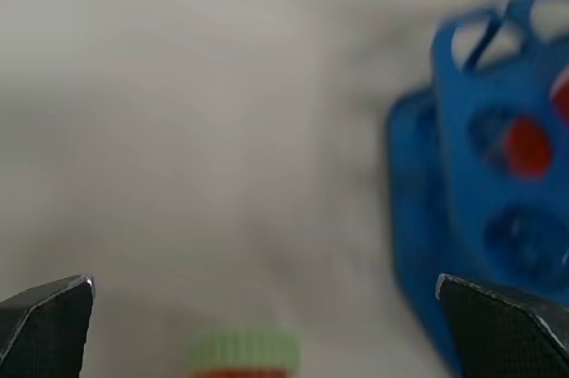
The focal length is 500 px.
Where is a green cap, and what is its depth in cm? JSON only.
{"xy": [238, 348], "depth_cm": 13.4}
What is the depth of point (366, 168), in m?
0.194
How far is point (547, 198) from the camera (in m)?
0.152
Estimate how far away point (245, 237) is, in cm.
17.3
